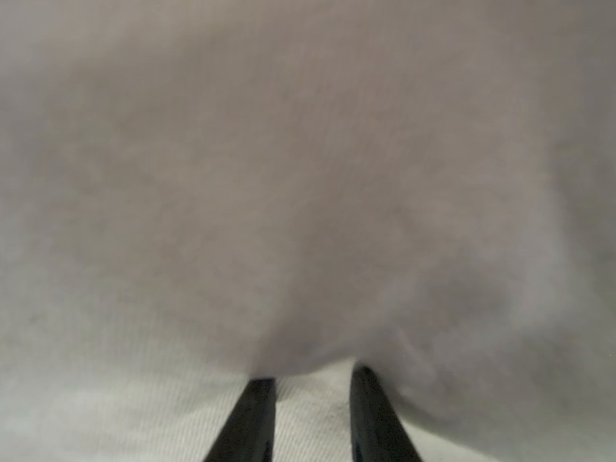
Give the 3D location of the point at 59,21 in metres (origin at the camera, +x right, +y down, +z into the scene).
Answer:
(-0.051, -0.040, 0.063)

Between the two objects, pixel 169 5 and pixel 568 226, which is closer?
pixel 169 5

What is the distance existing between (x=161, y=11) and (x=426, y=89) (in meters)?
0.058

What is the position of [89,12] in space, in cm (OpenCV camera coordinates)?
(-4.5, -4.2, 6.3)

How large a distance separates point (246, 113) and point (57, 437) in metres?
0.115

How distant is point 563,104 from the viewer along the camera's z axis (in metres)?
0.071

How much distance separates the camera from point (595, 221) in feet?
0.267

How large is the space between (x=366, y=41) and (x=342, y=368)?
0.096 meters

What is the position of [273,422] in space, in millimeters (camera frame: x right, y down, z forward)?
(-9, 47, 88)

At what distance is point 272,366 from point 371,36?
100 millimetres

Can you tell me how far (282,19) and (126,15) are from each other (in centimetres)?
3.2

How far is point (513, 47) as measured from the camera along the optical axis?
0.066 metres

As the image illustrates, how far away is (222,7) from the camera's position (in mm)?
63

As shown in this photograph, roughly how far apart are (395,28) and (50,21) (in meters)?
0.071

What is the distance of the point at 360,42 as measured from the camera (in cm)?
6.6

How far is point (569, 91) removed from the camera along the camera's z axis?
6.9 cm

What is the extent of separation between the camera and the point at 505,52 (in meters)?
0.066

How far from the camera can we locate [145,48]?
2.61 inches

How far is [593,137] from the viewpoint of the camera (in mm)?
74
